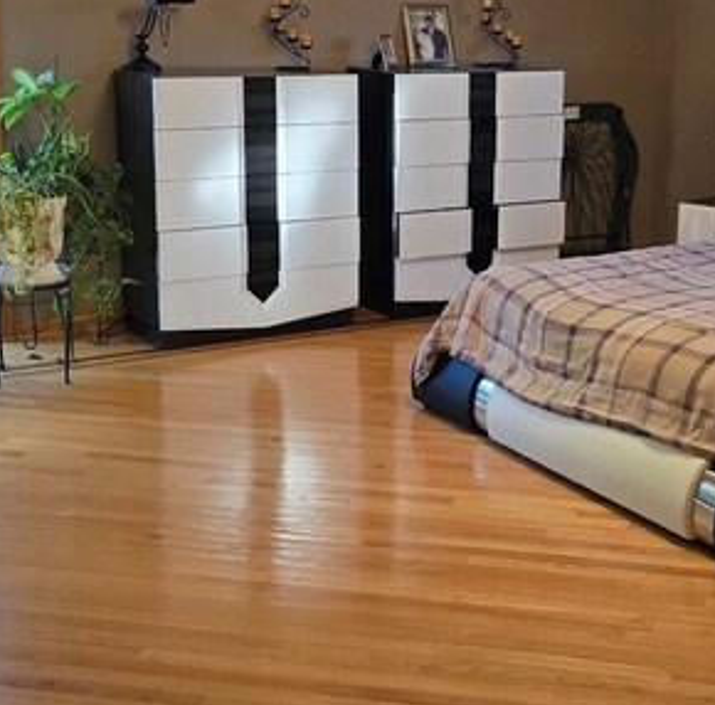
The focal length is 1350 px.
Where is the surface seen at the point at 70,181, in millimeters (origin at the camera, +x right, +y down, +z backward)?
(-1054, -640, -5157)

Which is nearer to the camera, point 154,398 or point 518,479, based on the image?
point 518,479

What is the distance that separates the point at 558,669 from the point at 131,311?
3.27 m

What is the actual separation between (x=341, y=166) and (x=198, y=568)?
2.55 m

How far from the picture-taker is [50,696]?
292 cm

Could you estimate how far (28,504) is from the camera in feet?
13.0

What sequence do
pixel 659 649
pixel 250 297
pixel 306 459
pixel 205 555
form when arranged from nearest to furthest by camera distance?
pixel 659 649 < pixel 205 555 < pixel 306 459 < pixel 250 297

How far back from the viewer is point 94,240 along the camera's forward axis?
536 cm

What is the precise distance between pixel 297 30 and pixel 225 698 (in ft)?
12.0

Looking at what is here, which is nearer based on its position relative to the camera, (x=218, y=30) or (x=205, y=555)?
(x=205, y=555)

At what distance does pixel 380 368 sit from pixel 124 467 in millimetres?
1320

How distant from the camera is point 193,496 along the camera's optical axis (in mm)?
3990

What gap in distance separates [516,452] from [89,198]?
6.66ft

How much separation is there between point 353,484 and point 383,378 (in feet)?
3.67

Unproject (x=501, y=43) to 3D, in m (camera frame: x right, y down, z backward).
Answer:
(0.68, -1.48, -6.36)

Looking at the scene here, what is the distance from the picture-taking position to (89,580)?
346cm

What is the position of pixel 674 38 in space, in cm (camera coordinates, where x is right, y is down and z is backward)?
(159, -158, -660)

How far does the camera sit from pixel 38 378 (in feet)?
17.1

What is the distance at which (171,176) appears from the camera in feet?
17.5

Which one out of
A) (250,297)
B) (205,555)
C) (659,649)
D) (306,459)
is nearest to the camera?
(659,649)

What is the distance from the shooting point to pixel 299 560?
3.53 meters

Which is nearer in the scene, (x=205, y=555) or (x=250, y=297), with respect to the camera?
(x=205, y=555)

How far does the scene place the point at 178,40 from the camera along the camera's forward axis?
18.7 feet
